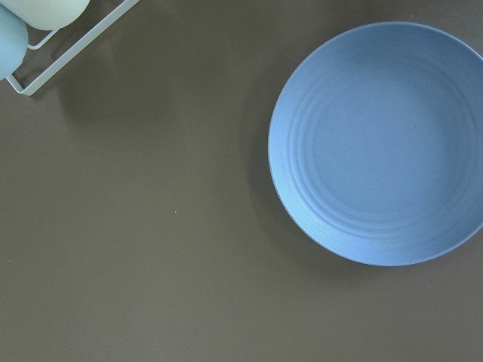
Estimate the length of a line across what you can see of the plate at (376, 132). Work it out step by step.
Actual size: about 22.7 cm
Edges: (375, 23), (375, 264)
Apparent size = 264 - 23 = 241 px
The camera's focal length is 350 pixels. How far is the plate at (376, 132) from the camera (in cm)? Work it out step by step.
Distance = focal length * actual size / apparent size = 350 * 22.7 / 241 = 33.0 cm
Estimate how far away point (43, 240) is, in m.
0.383
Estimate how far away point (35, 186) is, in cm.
37.9
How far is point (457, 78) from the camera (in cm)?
34.0
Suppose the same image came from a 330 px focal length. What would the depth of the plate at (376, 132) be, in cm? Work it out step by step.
Distance = focal length * actual size / apparent size = 330 * 22.7 / 241 = 31.1 cm
